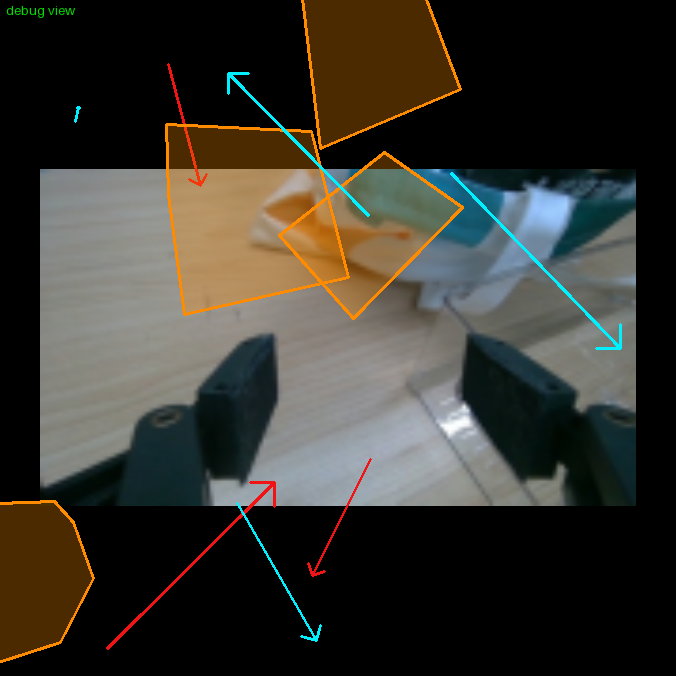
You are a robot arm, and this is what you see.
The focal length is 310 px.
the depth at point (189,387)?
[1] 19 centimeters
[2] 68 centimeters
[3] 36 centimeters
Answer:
[1] 19 centimeters
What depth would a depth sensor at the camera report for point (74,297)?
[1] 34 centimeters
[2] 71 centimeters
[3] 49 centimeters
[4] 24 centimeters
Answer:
[4] 24 centimeters
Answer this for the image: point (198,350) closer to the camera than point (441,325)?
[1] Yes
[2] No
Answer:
[2] No
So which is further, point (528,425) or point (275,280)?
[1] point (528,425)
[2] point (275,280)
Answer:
[2] point (275,280)
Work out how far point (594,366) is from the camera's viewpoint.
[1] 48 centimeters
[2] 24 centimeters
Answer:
[2] 24 centimeters
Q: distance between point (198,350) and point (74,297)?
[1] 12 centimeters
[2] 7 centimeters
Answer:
[1] 12 centimeters
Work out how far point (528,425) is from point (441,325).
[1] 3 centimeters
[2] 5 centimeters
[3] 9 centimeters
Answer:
[3] 9 centimeters
